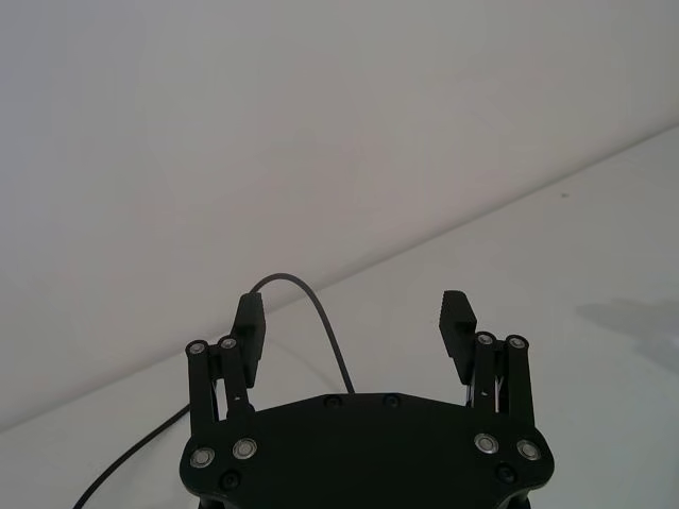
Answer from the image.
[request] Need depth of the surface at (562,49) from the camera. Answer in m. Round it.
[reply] 0.49 m
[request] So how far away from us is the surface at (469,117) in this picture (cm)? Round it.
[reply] 49 cm
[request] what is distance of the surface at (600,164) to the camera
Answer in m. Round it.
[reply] 0.57 m
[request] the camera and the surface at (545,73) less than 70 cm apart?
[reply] yes
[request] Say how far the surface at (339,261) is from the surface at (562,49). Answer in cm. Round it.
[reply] 36 cm
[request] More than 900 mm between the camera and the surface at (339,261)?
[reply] no
